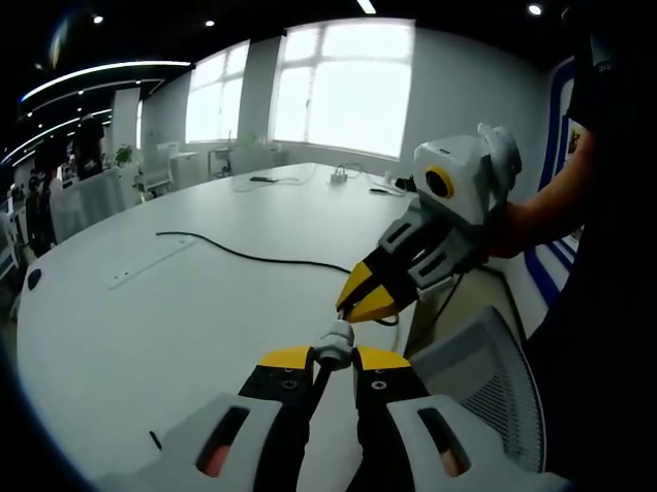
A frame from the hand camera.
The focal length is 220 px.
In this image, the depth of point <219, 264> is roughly 47.1 centimetres.
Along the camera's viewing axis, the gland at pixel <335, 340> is 11.0 centimetres out.
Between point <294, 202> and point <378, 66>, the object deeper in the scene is point <378, 66>.
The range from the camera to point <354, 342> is 33.1 centimetres.
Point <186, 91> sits 321.0 centimetres from the camera.
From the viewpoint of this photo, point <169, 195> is 90.0 centimetres away.
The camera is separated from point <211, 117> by 319.2 centimetres.
